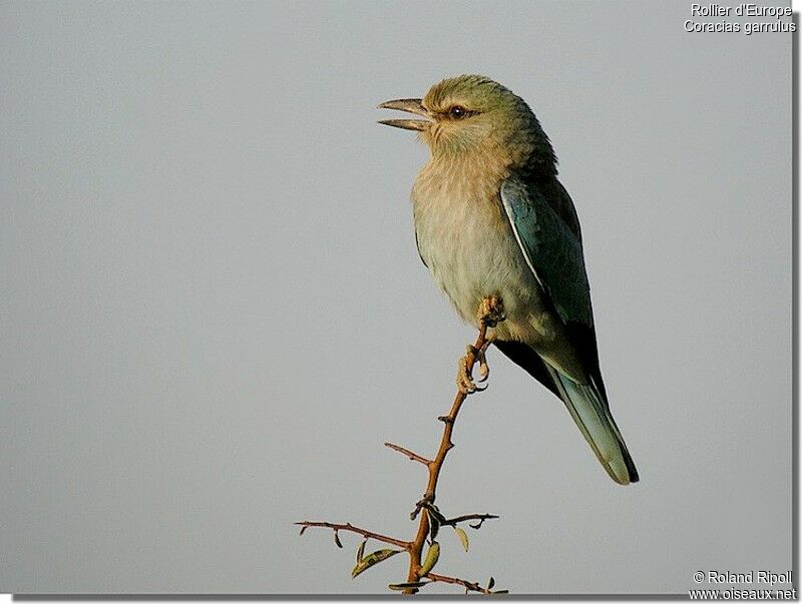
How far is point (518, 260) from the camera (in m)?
8.299
